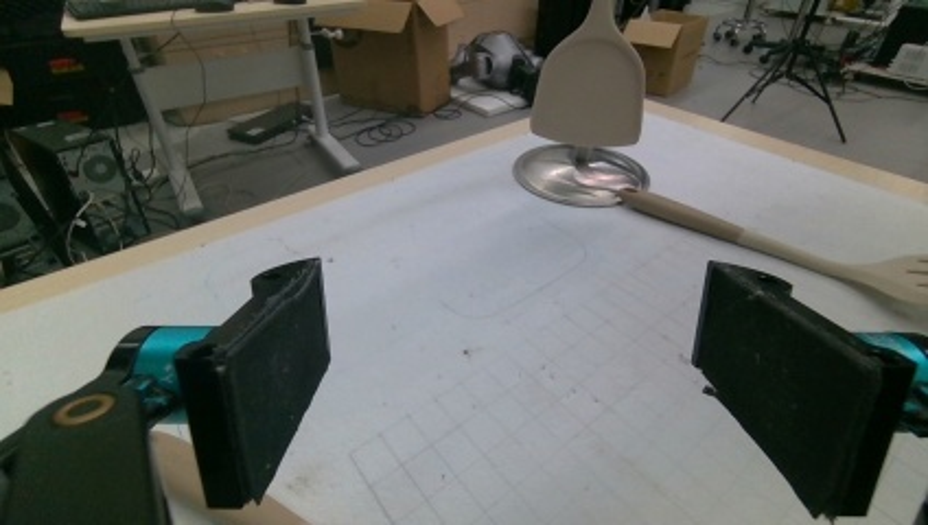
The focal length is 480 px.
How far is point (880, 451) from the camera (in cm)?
6.0
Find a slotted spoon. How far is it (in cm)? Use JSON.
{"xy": [894, 278], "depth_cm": 35.3}
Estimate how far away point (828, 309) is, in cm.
35.6
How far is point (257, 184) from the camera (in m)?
1.82
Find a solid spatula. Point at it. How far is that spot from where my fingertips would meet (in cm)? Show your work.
Where the fingertips would meet: pixel (504, 293), depth ≈ 11.4 cm
Solid spatula: pixel (587, 106), depth ≈ 43.6 cm
Forward = object depth − fingertip depth = 43.6 − 11.4 = 32.2 cm
Right of the fingertips ≈ 10.4 cm
Down from the fingertips ≈ -15.1 cm
Straight-line distance = √(forward² + right² + down²) = √(32.2² + 10.4² + (-15.1)²) = 37.1 cm
